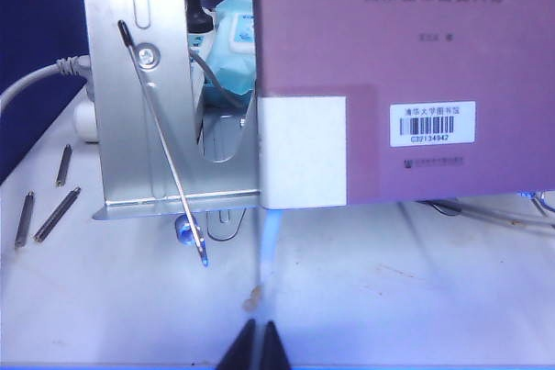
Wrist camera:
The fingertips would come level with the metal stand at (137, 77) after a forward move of 3.8 inches.
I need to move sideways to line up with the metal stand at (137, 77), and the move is 2.3 inches to the left.
